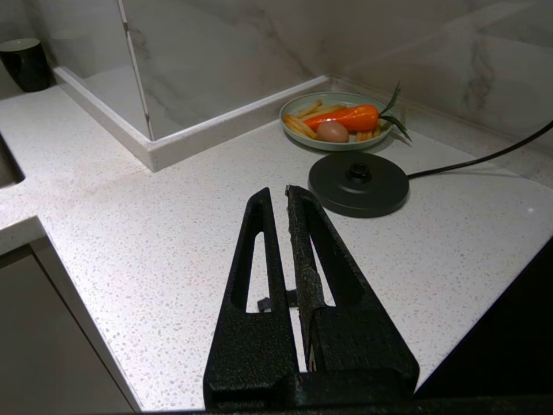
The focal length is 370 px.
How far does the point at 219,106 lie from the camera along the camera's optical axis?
2.074 ft

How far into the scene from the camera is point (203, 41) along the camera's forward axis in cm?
55.2

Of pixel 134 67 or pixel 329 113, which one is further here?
pixel 329 113

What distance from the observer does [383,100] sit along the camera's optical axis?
2.305 ft

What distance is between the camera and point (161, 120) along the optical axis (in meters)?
0.57

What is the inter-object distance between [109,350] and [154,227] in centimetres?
17.5

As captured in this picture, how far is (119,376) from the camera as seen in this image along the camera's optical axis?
0.34 m

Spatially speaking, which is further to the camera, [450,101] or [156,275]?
[450,101]

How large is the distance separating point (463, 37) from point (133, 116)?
1.709 ft

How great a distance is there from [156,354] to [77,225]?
241 millimetres

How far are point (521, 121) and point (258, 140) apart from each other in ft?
1.32

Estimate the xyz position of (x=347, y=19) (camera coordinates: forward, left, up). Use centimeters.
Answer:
(70.1, -13.0, 35.1)

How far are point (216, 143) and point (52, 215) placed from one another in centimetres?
28.3

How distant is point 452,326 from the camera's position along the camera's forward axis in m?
0.38

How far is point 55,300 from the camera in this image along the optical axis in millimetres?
618

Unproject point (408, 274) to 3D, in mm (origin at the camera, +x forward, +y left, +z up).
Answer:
(431, -149, -76)

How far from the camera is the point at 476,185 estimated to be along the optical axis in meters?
0.56

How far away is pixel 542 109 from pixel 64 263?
2.203 ft

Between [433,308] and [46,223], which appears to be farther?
[46,223]

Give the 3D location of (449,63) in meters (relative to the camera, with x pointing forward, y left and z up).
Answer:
(0.600, -0.271, 0.227)

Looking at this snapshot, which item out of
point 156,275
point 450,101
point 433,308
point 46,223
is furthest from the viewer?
point 450,101

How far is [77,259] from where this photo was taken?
1.470 ft

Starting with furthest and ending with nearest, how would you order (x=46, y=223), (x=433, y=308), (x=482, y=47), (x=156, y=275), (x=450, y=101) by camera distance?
(x=450, y=101)
(x=482, y=47)
(x=46, y=223)
(x=156, y=275)
(x=433, y=308)
